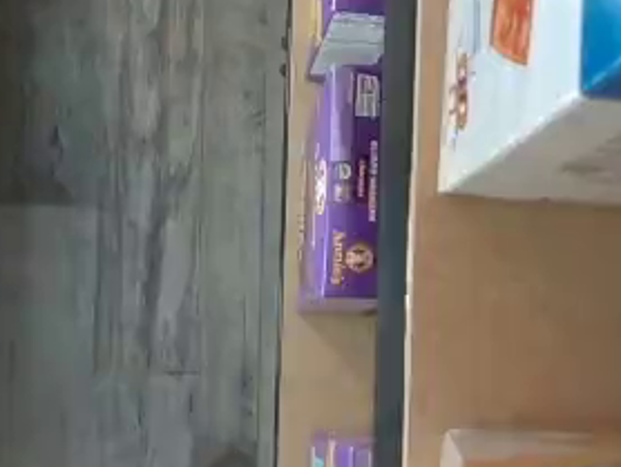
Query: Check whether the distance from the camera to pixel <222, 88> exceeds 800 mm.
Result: yes
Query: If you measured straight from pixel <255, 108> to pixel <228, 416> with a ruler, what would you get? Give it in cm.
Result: 24.0
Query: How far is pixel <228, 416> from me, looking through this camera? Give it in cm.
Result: 104.2
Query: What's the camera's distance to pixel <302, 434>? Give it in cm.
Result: 97.8
